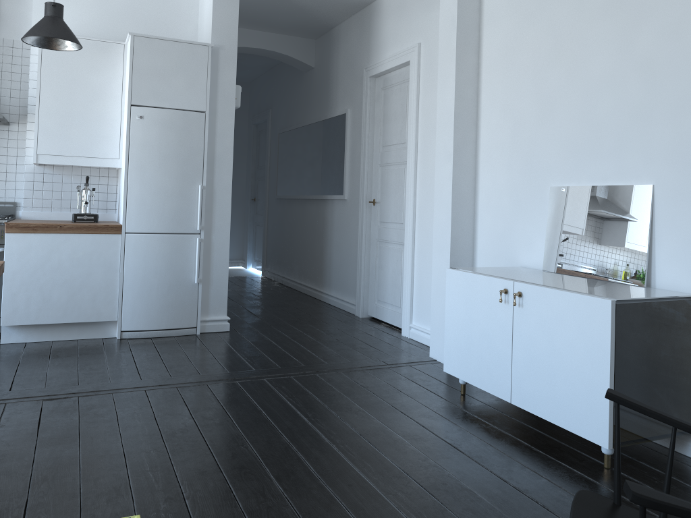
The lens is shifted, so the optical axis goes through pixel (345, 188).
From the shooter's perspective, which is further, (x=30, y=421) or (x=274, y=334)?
(x=274, y=334)

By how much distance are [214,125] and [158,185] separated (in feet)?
2.25

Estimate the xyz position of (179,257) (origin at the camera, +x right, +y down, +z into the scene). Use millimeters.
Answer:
(-1320, 556, 4733)

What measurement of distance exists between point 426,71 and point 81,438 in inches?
141

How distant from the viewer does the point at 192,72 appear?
15.8 ft

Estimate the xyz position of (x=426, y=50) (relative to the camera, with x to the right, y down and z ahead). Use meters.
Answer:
(0.67, -1.14, 4.92)

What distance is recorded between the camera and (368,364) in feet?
13.3

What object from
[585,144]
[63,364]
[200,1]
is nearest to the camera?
[585,144]

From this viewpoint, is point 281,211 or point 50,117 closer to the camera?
point 50,117

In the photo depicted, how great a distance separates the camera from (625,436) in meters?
8.12

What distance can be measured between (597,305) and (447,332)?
1.15 metres

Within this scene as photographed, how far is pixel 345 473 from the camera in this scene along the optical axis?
2.40 meters

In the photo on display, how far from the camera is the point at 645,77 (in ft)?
9.85

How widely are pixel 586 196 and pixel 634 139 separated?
42 cm

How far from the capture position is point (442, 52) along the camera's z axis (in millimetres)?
4341

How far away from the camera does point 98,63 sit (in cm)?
482

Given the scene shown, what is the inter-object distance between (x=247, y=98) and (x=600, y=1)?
7.39 meters

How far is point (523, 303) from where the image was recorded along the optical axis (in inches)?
115

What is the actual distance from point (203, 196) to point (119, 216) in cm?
75

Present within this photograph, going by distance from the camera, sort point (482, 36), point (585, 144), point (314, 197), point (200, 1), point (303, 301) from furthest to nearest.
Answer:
point (314, 197)
point (303, 301)
point (200, 1)
point (482, 36)
point (585, 144)

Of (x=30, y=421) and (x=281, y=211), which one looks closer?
(x=30, y=421)

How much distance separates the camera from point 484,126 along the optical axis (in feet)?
13.7

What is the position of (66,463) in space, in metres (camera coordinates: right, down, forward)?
(-1.13, 1.12, 2.41)
